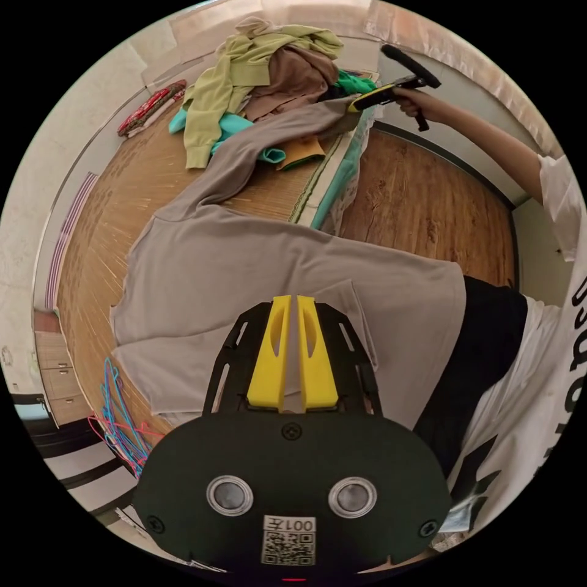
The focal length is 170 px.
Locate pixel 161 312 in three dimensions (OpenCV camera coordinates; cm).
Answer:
(-26.0, 3.0, 26.8)

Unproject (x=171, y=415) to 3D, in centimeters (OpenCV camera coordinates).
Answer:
(-26.1, 24.6, 24.5)

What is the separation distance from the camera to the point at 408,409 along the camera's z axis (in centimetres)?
15.2

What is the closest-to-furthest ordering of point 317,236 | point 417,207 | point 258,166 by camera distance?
point 317,236 → point 258,166 → point 417,207

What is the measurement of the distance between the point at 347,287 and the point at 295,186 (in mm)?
213

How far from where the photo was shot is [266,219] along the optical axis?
0.25m

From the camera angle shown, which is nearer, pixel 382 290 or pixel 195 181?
pixel 382 290

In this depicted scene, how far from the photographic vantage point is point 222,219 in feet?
0.85

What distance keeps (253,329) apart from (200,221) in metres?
0.28

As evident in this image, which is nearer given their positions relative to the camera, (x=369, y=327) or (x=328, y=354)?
(x=328, y=354)

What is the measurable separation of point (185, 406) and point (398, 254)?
0.42 m

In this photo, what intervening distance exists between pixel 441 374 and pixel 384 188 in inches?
40.52

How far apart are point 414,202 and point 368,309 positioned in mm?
1003

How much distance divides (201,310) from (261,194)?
22.9cm

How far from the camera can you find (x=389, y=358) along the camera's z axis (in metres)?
0.17

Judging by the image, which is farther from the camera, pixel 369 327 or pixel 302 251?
pixel 302 251

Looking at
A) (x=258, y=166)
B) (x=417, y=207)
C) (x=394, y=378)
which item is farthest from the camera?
(x=417, y=207)

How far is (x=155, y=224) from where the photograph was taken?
0.980 ft

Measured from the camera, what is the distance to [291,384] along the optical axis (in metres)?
0.20

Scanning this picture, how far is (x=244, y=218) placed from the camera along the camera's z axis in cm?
25.3

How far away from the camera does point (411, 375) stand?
15.6 centimetres

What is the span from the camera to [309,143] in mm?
262

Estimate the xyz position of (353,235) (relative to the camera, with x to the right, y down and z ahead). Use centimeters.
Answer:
(28.0, -30.2, 79.5)
